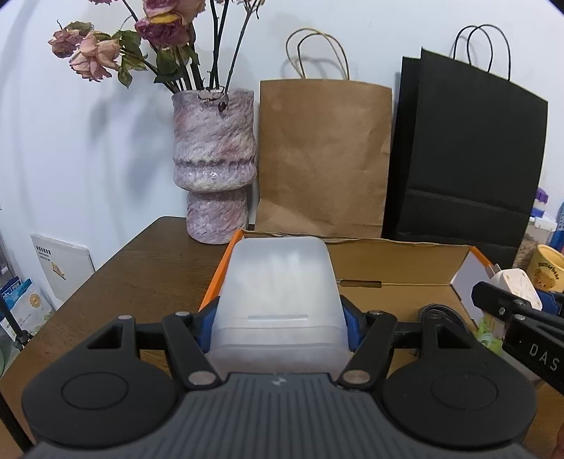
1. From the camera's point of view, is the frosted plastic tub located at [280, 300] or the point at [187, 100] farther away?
The point at [187, 100]
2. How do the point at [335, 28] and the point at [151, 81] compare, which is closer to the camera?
The point at [335, 28]
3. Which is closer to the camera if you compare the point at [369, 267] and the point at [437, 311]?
The point at [437, 311]
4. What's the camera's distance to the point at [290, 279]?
About 0.126 metres
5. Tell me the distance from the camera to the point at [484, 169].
About 0.292 metres
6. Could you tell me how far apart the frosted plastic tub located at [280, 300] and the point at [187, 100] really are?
About 0.311 metres
